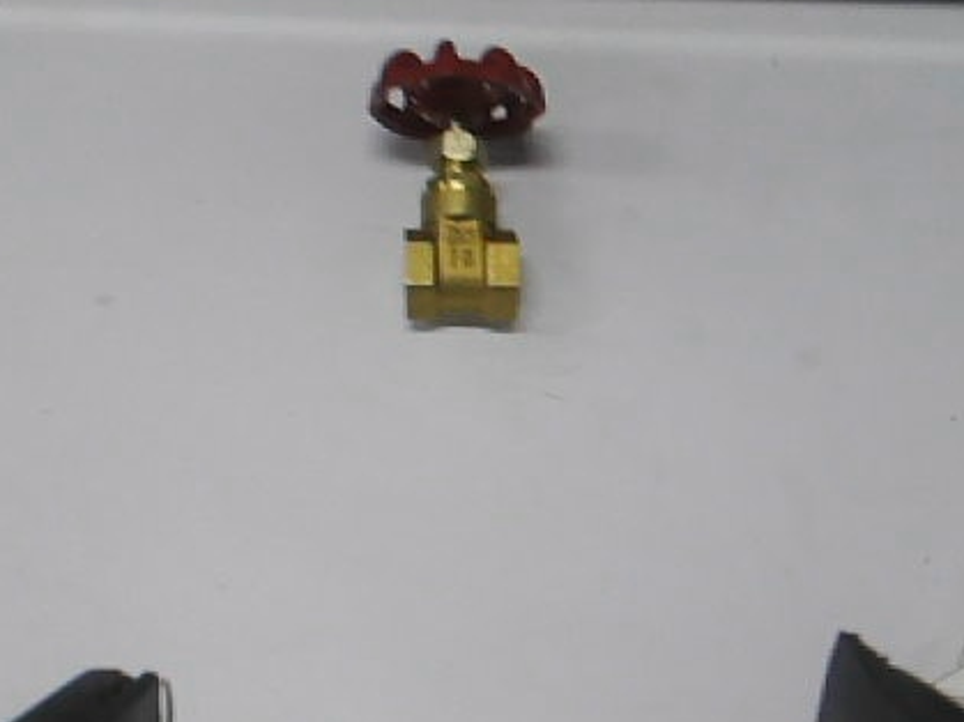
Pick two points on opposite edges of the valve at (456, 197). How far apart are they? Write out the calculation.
True size ≈ 7.7 cm
Edges: (456, 51), (456, 320)
Apparent size = 320 - 51 = 269 px
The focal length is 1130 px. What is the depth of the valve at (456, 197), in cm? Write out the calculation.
Depth = focal length · true size / apparent size = 1130 · 7.7 / 269 = 32.3 cm
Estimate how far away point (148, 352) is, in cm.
34.1
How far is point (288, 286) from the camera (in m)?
0.35
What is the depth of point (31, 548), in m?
0.32
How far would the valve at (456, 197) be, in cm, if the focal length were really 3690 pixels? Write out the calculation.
Depth = focal length · true size / apparent size = 3690 · 7.7 / 269 = 105.6 cm
